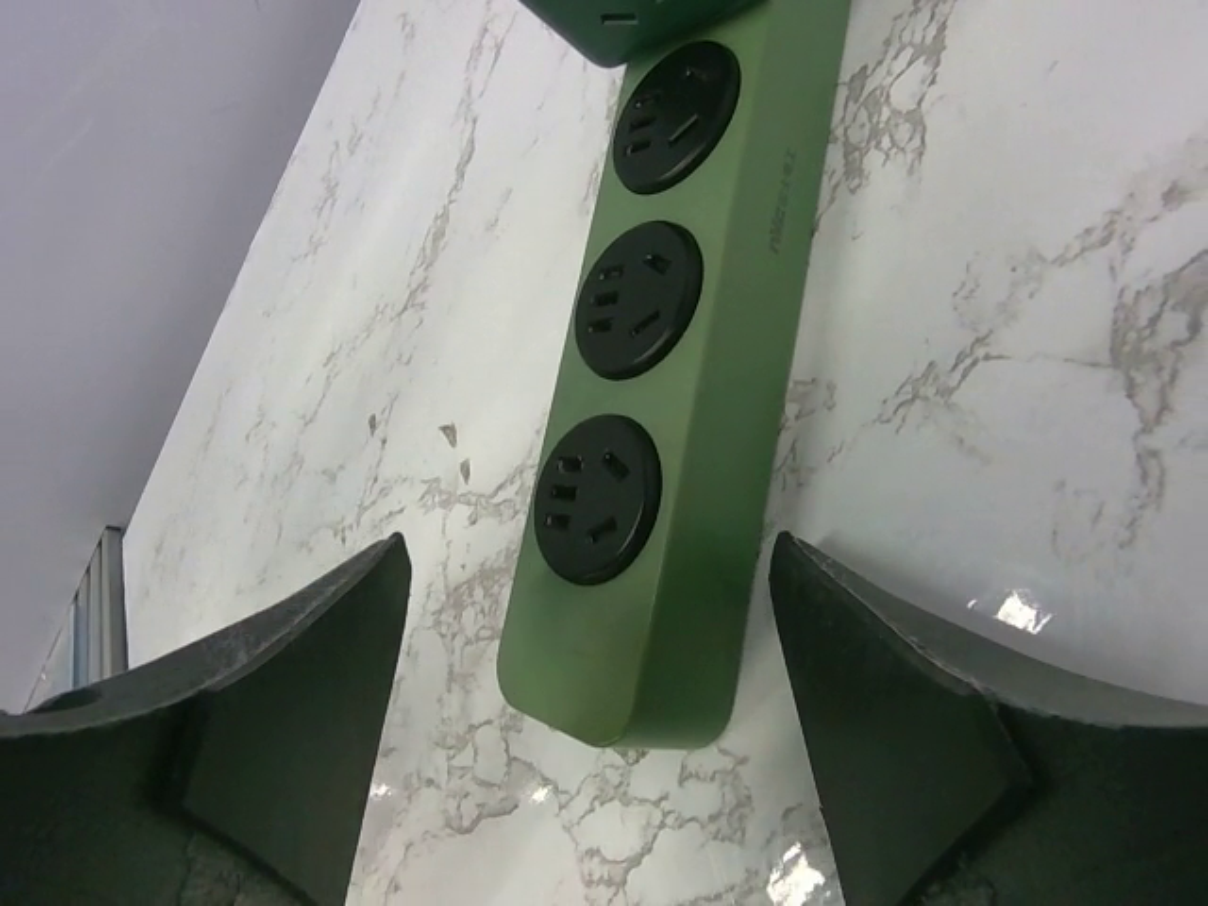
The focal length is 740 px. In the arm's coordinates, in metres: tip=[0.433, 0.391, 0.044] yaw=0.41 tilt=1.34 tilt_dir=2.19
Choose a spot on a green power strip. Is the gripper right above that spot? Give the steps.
Green power strip: at (638, 552)
Going straight down, the gripper lands at: (594, 558)
Offset right in the image ~ 0.010 m
Offset up in the image ~ 0.000 m
Image right, in the arm's axes = (cos(yaw), sin(yaw)) = (cos(0.41), sin(0.41)) = (0.917, 0.399)
Image up, in the arm's axes = (-sin(yaw), cos(yaw)) = (-0.399, 0.917)
Move = offset right * image right + offset up * image up = 0.010 * (0.917, 0.399) + 0.000 * (-0.399, 0.917) = (0.009, 0.004) m
Target = tip + move = (0.433, 0.391) + (0.009, 0.004) = (0.442, 0.395) m
Length of the move = sqrt(0.009**2 + 0.004**2) = 0.010 m
Lined up (within 0.02 m)? 0.010 < 0.02, so yes
